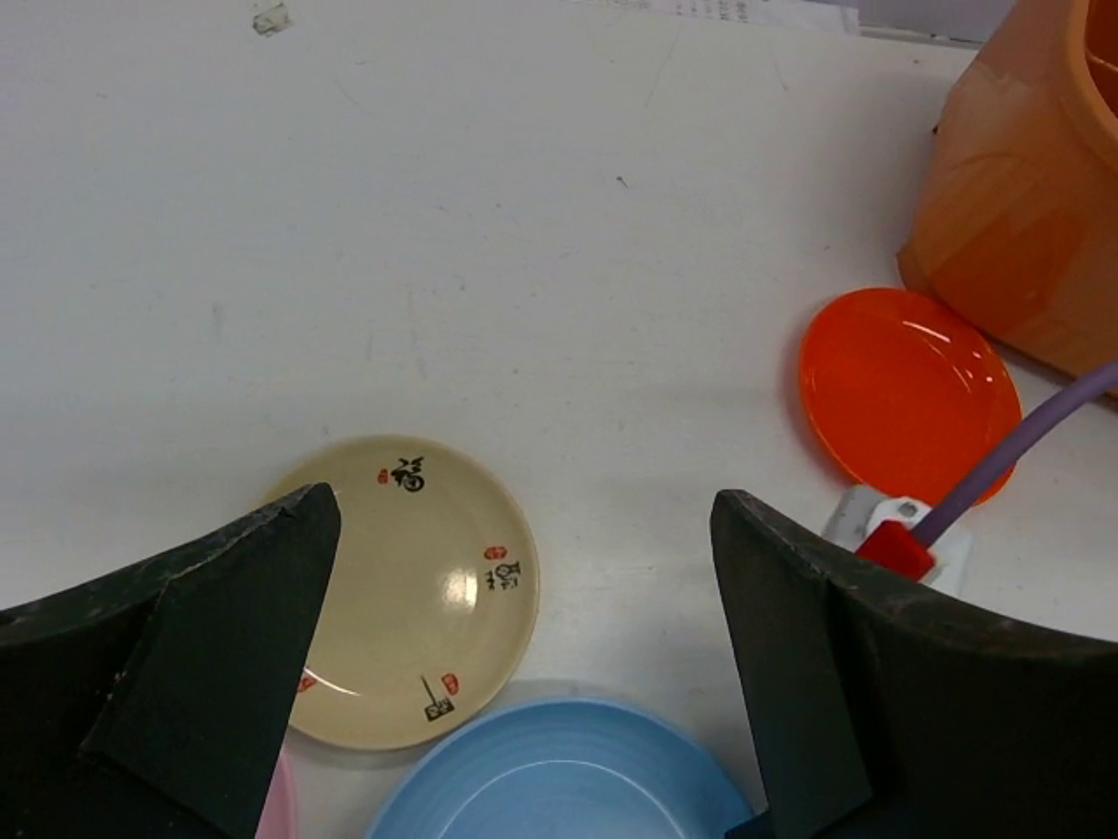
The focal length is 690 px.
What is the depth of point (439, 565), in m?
0.35
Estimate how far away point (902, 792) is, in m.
0.07
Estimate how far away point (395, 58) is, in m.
0.47
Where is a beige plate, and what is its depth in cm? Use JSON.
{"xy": [432, 595], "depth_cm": 34.8}
